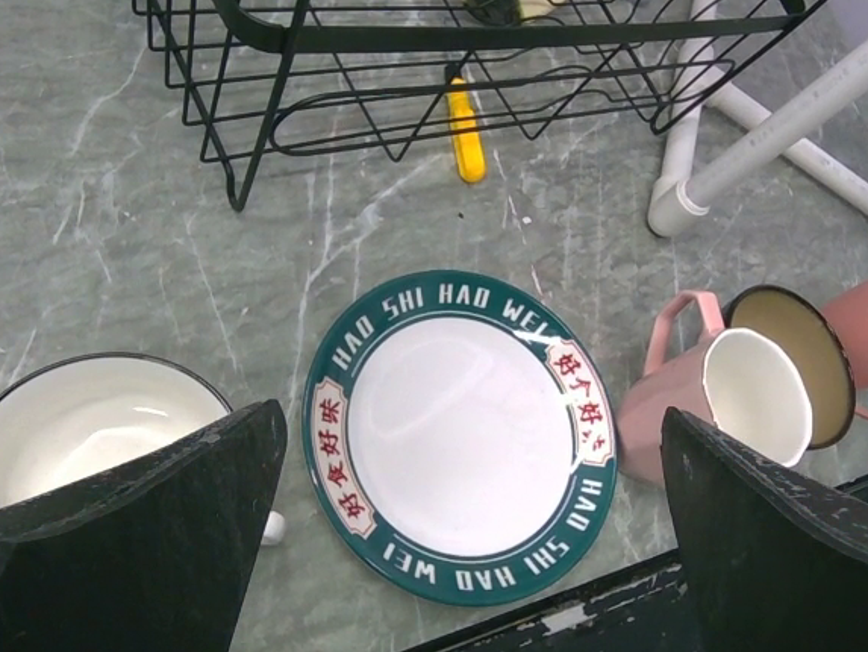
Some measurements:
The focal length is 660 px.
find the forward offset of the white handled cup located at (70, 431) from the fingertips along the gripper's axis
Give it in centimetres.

7.0 cm.

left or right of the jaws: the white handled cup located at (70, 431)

Pretty sure it's left.

